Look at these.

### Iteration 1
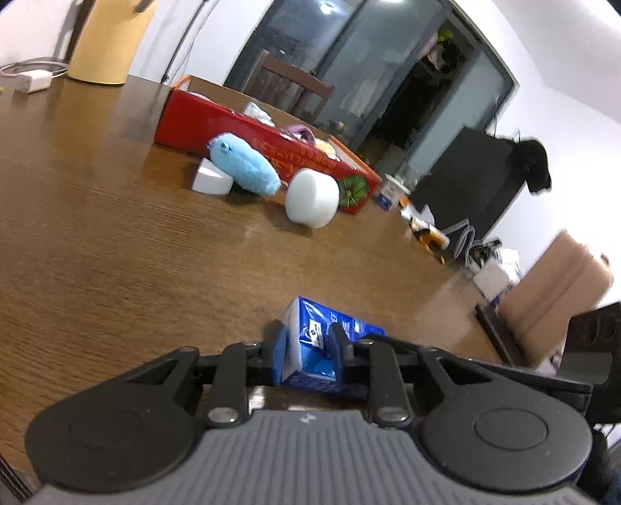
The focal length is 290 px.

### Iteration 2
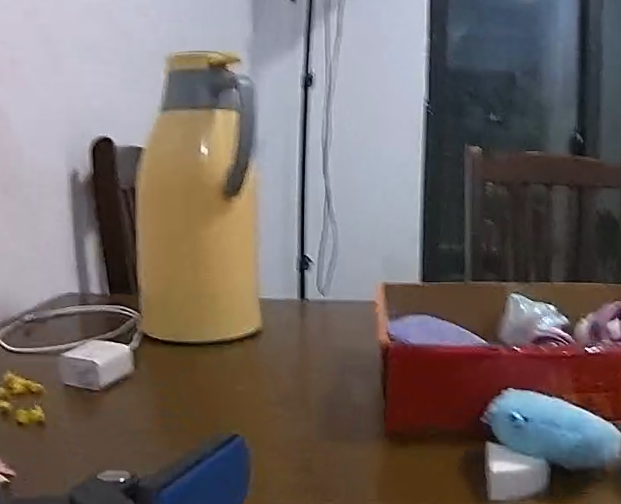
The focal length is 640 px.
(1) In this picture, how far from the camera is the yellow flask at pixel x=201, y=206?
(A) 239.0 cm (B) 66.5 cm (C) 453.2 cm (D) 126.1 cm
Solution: B
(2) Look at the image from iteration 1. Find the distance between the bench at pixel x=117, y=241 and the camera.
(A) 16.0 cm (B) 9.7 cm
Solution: A
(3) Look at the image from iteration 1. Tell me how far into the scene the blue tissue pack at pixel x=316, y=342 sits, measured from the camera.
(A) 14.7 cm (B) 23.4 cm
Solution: A
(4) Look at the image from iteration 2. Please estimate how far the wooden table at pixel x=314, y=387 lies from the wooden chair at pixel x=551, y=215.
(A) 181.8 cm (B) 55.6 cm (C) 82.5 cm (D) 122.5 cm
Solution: D
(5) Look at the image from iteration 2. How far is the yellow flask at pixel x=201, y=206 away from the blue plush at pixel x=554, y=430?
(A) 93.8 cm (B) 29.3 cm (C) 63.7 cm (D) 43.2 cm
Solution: D
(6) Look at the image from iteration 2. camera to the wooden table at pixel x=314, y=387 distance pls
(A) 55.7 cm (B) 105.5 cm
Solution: A
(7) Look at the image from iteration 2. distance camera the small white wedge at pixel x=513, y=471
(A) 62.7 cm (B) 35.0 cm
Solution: B
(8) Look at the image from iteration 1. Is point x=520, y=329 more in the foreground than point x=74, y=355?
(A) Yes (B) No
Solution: B
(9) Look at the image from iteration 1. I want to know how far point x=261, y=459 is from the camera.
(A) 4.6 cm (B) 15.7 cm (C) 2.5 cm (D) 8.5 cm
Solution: A
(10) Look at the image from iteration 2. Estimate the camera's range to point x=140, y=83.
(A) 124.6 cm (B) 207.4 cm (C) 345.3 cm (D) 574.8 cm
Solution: A
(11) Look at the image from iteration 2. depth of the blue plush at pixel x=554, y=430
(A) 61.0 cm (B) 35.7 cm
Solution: B
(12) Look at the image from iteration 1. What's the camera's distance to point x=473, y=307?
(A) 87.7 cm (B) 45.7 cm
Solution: B
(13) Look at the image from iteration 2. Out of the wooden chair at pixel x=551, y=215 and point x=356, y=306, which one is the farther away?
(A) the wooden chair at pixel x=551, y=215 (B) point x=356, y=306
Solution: A
